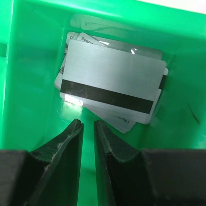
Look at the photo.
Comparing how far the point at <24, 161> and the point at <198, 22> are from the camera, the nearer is the point at <24, 161>.
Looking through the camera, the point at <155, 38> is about 0.107 metres away.
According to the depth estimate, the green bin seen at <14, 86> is 0.099 metres from the camera.
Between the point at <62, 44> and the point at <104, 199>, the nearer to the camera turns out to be the point at <104, 199>.
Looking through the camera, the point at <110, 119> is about 0.163 metres away.
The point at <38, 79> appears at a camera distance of 0.126 metres.
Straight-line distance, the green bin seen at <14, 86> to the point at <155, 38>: 0.092 metres.
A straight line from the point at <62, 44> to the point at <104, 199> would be 0.126 metres long.
